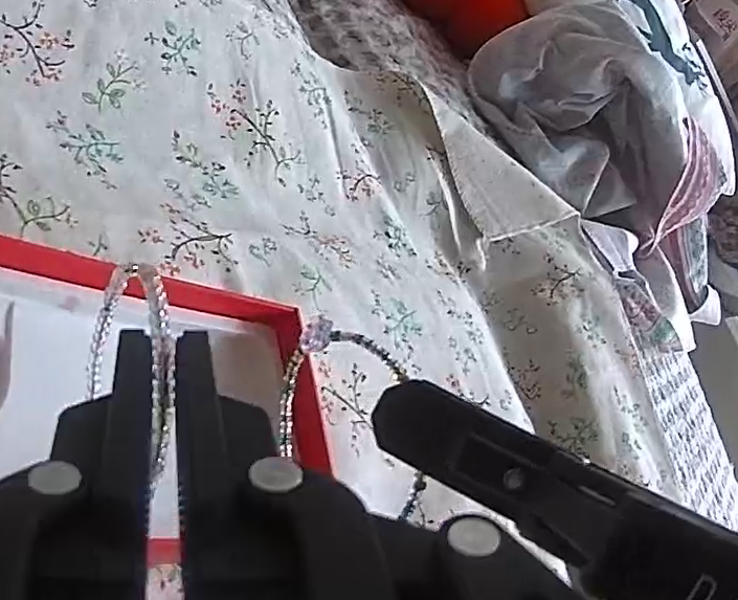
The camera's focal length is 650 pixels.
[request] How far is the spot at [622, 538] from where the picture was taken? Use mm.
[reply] 103 mm
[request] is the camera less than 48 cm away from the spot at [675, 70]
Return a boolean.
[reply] False
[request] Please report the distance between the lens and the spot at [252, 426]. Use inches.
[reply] 3.7 in
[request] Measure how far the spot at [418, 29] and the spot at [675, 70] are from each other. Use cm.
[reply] 41.7 cm
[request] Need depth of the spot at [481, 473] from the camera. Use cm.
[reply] 13.7 cm
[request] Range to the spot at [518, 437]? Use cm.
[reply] 13.9 cm
